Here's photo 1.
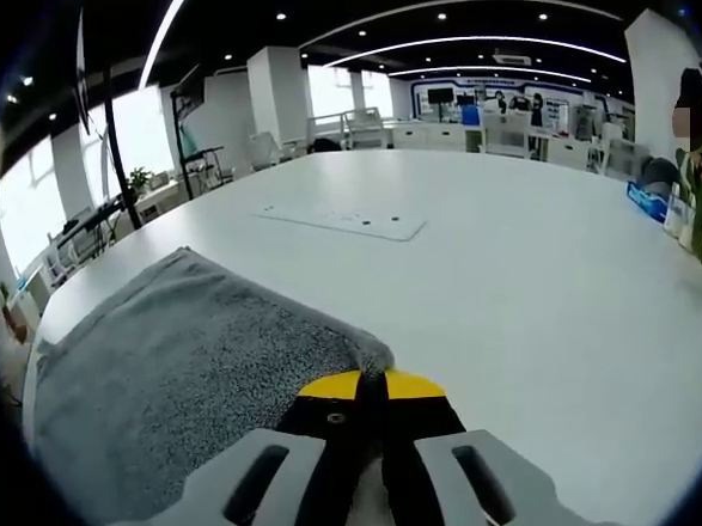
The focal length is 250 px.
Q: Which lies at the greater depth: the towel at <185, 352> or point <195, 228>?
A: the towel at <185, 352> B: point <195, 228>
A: B
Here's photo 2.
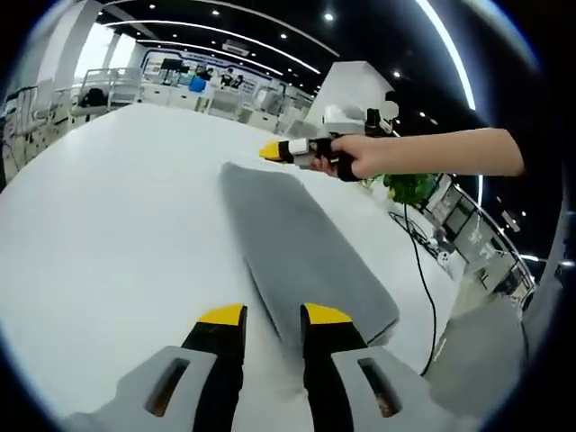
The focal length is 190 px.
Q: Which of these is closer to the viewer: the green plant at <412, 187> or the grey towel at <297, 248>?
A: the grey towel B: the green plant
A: A
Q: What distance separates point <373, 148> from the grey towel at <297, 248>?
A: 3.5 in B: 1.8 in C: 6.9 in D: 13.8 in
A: C
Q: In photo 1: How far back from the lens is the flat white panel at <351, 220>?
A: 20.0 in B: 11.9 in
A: B
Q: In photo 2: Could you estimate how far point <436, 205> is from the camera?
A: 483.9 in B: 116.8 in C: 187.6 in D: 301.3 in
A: C
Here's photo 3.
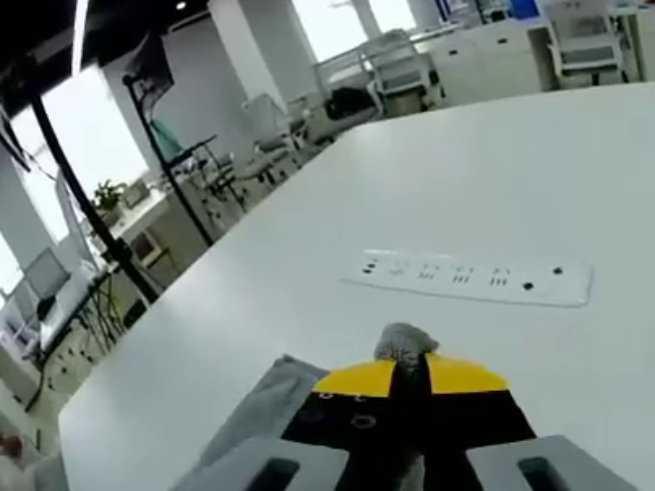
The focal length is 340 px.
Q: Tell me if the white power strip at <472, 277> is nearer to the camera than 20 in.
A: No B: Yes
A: B
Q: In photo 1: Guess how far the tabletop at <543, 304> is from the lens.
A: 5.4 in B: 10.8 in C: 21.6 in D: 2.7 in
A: A
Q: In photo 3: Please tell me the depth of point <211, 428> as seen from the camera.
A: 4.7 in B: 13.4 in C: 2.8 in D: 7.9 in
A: B
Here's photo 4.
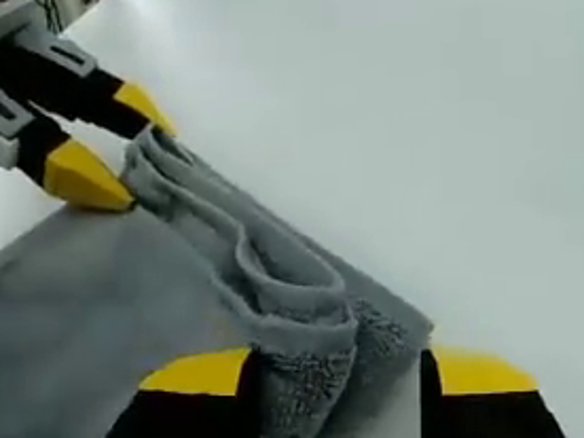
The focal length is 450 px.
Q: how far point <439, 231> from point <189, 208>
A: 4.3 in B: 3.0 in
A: A
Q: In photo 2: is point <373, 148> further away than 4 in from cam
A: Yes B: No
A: A
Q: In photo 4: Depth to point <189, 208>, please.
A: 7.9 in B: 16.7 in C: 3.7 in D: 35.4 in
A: A
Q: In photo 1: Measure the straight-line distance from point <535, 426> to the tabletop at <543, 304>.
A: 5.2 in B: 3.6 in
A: B
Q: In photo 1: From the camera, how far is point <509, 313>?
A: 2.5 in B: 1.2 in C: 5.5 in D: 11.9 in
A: C
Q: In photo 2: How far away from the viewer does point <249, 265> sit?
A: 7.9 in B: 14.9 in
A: A
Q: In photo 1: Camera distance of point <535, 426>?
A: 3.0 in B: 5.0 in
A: A
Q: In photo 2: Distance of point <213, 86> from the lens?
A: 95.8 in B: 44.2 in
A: A
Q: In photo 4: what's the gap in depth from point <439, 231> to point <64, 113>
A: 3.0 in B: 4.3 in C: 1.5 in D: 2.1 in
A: A
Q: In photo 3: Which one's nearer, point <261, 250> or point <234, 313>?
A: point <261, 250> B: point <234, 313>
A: B
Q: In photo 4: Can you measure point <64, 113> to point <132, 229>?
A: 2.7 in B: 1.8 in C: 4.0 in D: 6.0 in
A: C
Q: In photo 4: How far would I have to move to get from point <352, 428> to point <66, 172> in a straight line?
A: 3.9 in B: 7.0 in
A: B
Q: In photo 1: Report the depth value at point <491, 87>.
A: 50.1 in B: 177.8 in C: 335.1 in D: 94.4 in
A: B
